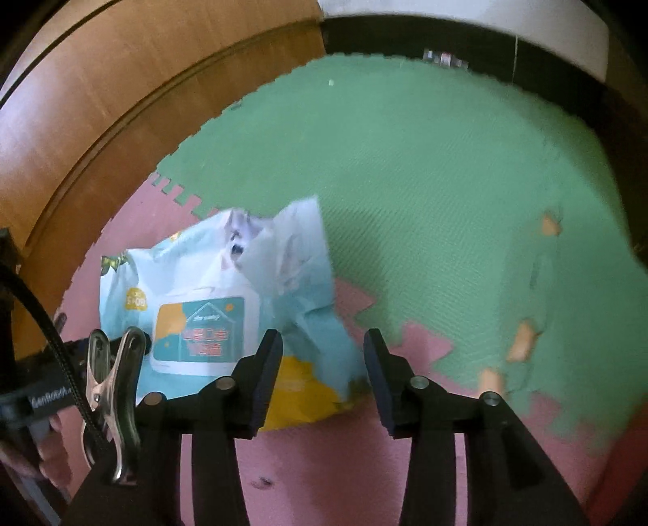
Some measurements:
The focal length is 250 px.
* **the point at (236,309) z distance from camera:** 0.148 m
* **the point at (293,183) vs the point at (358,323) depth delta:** 0.077 m
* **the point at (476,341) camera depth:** 0.134 m
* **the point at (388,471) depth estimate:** 0.109 m
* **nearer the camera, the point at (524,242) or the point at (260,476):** the point at (260,476)
